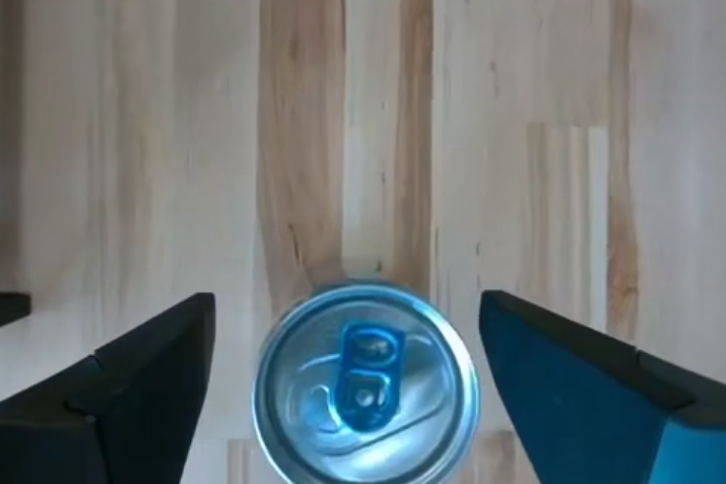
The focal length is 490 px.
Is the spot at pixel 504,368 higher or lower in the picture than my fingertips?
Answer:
lower
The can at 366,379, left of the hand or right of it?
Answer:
right
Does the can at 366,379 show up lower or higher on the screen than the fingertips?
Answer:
lower
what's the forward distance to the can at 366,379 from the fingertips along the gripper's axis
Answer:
~5.1 centimeters
